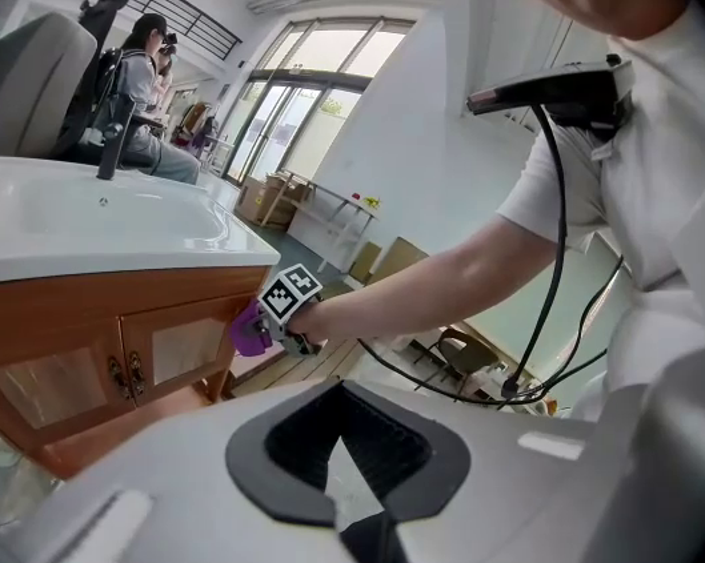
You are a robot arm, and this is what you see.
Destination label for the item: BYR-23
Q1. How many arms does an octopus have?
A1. An octopus has eight arms.

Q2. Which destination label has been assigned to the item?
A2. The item has been assigned the destination label BYR-23.

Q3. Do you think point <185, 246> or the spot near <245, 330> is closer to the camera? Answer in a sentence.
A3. It's point <185, 246>.

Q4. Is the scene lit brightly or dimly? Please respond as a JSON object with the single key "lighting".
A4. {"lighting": "bright"}

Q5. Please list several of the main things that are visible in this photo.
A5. Sink, cabinet, people, windows, cardboard boxes, cables

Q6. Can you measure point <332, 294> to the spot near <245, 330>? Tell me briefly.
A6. Somewhere around 1.65 metres.

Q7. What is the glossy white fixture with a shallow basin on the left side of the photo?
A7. A sink

